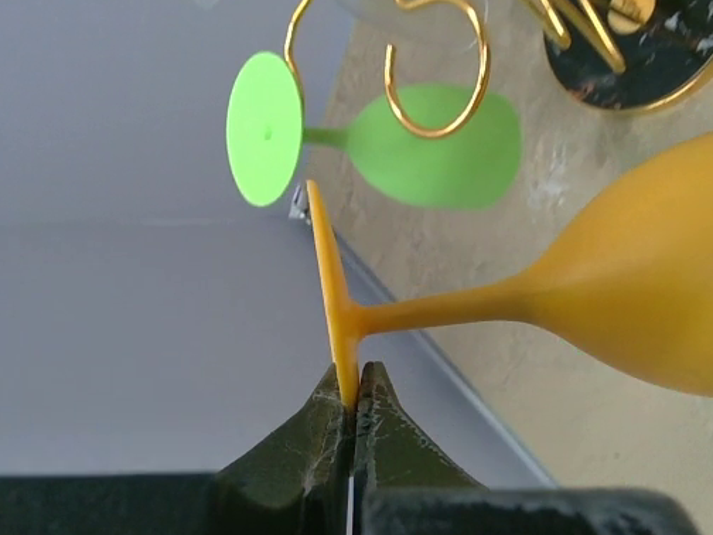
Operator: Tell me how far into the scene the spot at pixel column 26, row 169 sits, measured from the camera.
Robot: It's roughly 23.9 in from the lens.
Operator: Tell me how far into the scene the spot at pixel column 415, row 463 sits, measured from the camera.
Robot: It's roughly 3.1 in from the lens.
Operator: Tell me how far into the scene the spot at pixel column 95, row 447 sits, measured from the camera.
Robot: It's roughly 17.9 in from the lens.
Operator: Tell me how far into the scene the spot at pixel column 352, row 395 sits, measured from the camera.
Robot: It's roughly 4.5 in from the lens.
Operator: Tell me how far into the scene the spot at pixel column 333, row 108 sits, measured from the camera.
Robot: It's roughly 28.8 in from the lens.
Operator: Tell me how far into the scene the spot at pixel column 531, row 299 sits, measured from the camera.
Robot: It's roughly 5.4 in from the lens.
